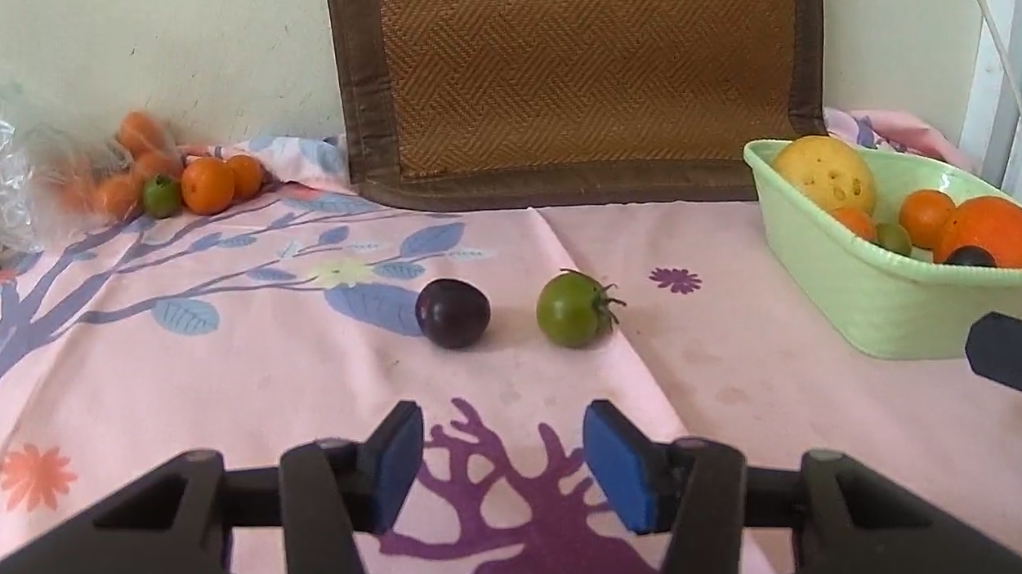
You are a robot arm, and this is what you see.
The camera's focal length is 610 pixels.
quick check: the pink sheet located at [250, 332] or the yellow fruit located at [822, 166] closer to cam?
pink sheet
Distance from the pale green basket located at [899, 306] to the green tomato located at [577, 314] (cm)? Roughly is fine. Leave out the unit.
13
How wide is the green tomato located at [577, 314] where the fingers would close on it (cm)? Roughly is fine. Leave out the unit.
3
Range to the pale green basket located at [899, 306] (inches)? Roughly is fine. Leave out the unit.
8
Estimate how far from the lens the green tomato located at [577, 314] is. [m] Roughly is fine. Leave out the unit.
0.22
